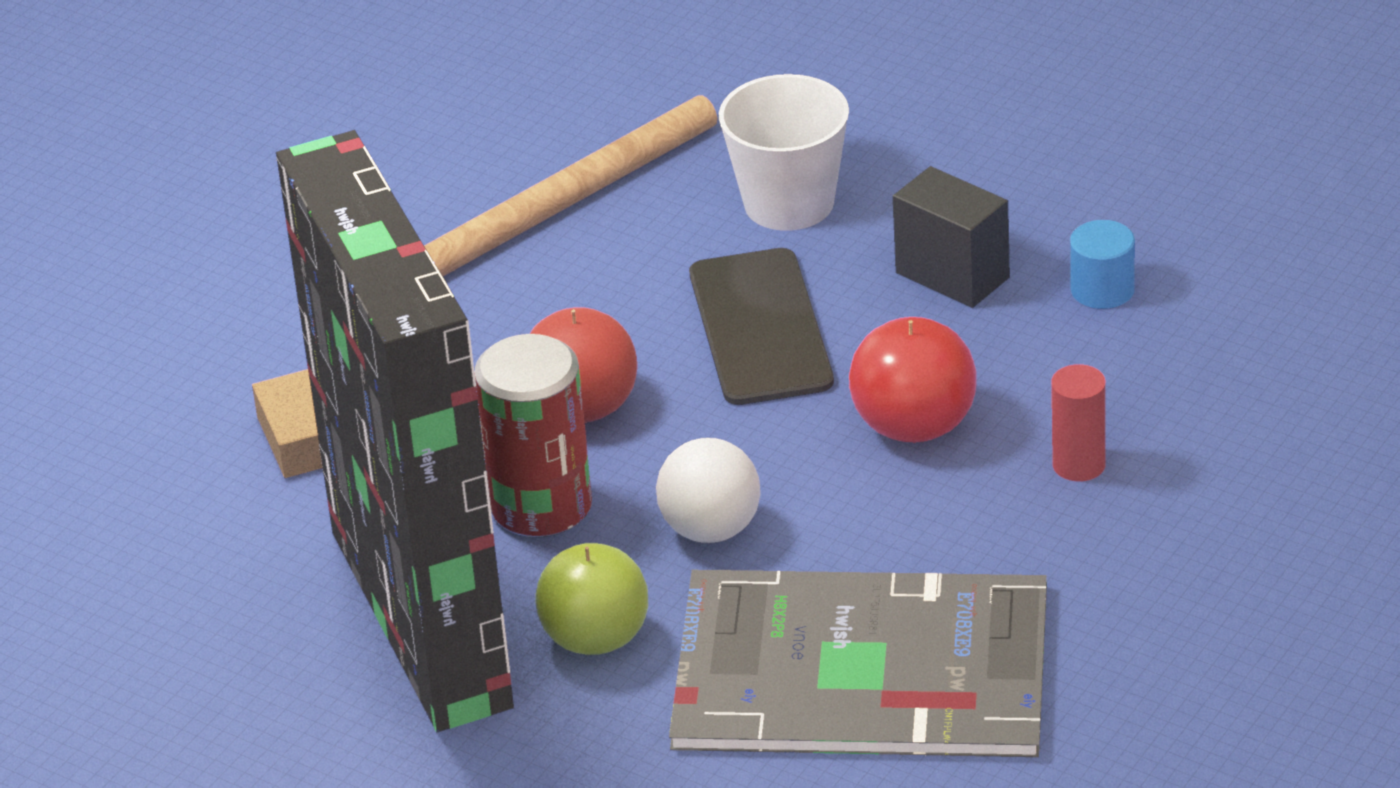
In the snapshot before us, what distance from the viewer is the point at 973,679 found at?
9.078 ft

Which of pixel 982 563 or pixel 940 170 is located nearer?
pixel 982 563

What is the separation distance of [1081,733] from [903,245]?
466mm

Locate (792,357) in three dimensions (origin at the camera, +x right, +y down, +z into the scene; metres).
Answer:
(0.062, -0.024, 3.023)

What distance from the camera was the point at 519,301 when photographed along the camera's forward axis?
3101 millimetres

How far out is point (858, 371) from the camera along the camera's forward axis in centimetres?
293.1

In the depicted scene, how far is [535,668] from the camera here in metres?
2.815

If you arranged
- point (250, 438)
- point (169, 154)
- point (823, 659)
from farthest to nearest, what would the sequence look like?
point (169, 154)
point (250, 438)
point (823, 659)

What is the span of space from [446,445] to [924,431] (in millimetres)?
411

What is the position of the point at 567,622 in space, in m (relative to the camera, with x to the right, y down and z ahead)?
(-0.082, 0.141, 2.783)

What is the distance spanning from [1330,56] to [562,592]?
0.813 meters

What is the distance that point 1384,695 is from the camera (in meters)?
2.750

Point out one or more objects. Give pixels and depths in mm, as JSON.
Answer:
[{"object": "ball", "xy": [708, 490], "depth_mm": 2851}, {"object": "cylinder", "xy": [1102, 264], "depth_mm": 3031}]

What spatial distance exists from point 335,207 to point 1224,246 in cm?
71.5

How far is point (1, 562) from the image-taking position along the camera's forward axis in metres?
2.923

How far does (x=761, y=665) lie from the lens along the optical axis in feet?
9.147

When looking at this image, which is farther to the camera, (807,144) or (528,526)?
(807,144)

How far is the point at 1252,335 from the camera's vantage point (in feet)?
9.925
